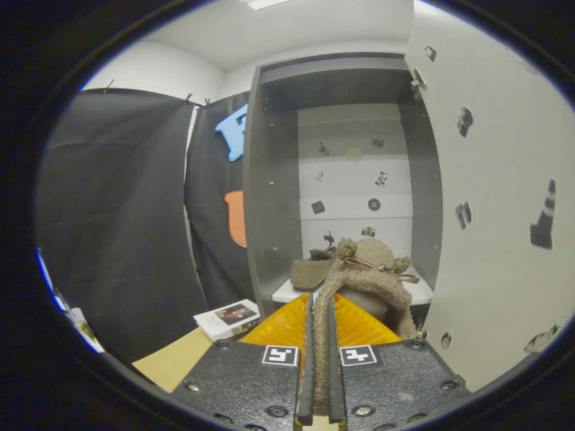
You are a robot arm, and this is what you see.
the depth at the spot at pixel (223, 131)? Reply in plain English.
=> 95.0 cm, roughly.
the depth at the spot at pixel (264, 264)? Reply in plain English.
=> 37.6 cm, roughly.
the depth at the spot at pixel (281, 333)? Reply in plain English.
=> 8.6 cm, roughly.
